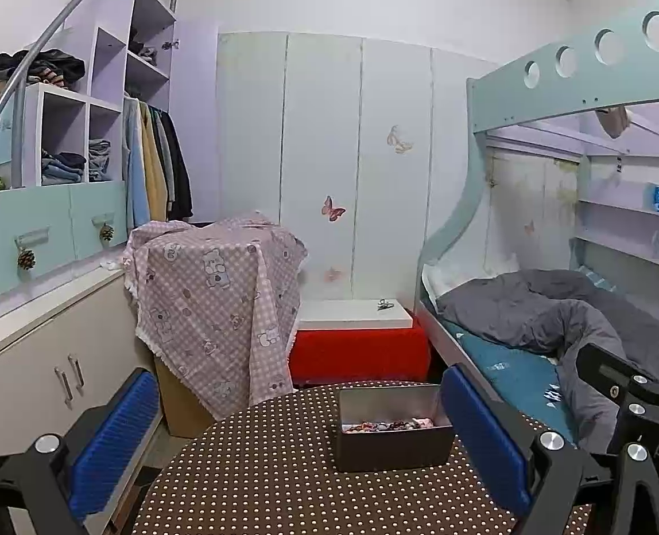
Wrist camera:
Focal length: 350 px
camera to the surface at (519,113) distance pls
The image puts the surface at (519,113) at a depth of 127.9 cm.
Can you see whether the surface at (383,122) or the dark metal box is farther from the camera? Don't guess: give 'None' if it isn't shown.
Of the surface at (383,122) and the dark metal box, the one with the larger depth is the surface at (383,122).
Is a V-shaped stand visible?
No
Do you have the brown dotted cloth in sight?
Yes
